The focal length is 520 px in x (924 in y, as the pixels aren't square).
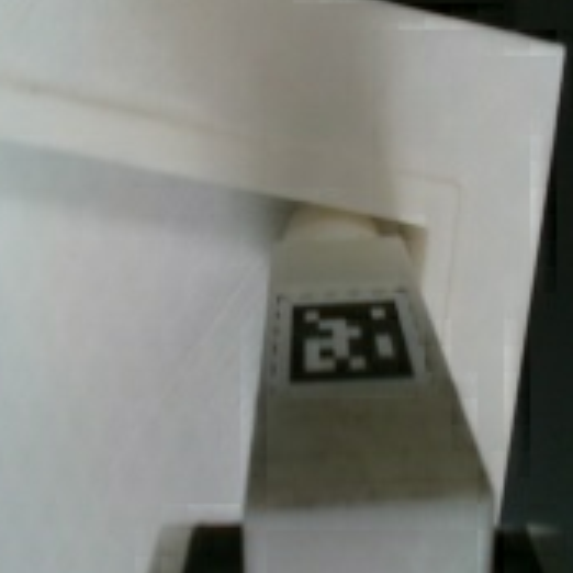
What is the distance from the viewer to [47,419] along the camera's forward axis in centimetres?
15.9

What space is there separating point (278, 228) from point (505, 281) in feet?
0.201

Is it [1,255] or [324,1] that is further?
[1,255]

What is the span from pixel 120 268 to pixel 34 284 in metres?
0.024

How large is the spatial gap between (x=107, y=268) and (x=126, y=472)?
1.43 inches

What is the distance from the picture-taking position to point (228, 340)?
15.4cm

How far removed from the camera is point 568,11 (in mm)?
138

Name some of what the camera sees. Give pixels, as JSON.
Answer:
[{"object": "leg", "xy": [360, 419]}]

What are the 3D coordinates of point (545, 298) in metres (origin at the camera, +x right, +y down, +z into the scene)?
(0.078, 0.002, 0.152)

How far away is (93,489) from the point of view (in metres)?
0.163

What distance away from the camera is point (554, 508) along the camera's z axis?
16.5 cm

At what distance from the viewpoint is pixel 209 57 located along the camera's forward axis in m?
0.115

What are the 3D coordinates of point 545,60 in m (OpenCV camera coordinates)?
(0.059, -0.029, 0.114)

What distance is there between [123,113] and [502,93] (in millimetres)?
85

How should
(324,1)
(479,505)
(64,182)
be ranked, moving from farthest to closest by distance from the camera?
(64,182) → (324,1) → (479,505)

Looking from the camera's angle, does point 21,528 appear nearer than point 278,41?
No

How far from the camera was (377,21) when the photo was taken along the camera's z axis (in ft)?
0.370

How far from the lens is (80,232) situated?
14.9 cm
